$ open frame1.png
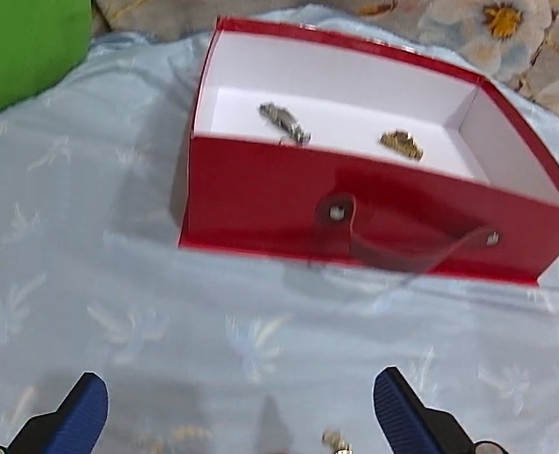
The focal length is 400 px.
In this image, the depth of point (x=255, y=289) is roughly 25.6 cm.
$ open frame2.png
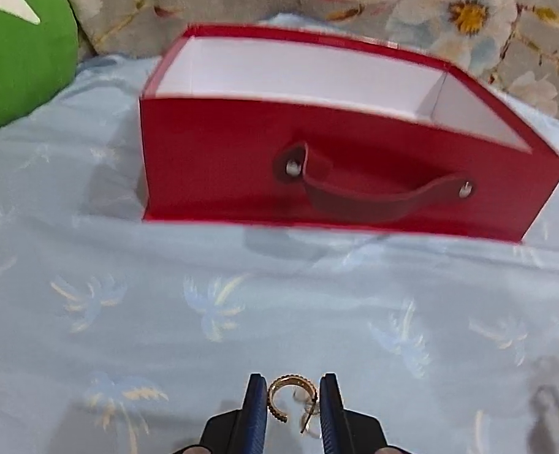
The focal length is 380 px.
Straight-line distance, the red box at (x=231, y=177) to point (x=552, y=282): 27.8 cm.
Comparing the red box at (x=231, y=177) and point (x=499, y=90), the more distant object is point (x=499, y=90).
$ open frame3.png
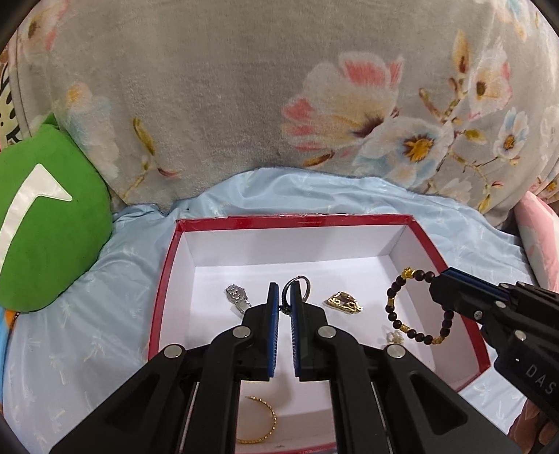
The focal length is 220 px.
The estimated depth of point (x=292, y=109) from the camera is 29.1 cm.
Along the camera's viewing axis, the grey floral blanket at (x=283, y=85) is 25.9 cm out.
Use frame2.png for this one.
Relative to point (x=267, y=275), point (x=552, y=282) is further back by 3.8 cm.
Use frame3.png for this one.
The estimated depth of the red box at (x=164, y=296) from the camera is 18.9 cm.
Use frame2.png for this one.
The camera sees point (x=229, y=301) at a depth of 20.7 cm.
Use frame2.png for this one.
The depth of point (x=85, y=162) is 31.0 cm.
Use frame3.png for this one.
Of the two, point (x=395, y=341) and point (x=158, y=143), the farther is point (x=158, y=143).
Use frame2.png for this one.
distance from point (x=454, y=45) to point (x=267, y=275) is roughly 53.8 cm
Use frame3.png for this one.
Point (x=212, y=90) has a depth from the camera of 25.4 cm.
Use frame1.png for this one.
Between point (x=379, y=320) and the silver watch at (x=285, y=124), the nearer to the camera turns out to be point (x=379, y=320).
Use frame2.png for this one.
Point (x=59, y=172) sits 29.6 cm from the camera.
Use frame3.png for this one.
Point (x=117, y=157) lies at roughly 29.5 cm from the camera.
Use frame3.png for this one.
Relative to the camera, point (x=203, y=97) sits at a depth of 26.0 cm.
